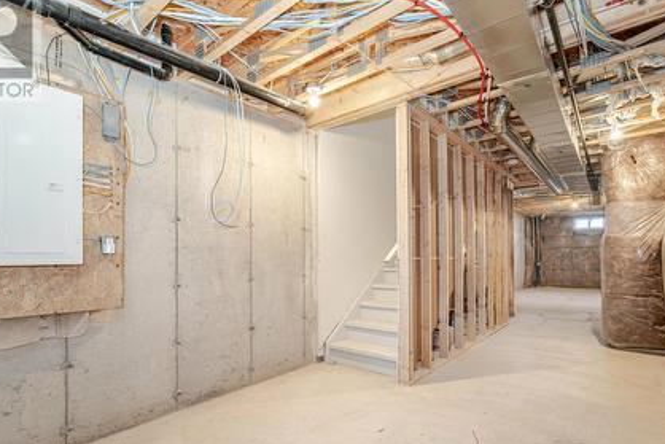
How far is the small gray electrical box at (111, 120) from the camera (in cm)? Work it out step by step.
Endpoints: (111, 101), (111, 140)
Real size: about 23.4 cm
Size in pixels = 140 - 101 = 39 px
Focal length: about 360 px
Distance from the camera = focal length * real size / size in pixels = 360 * 23.4 / 39 = 216.0 cm
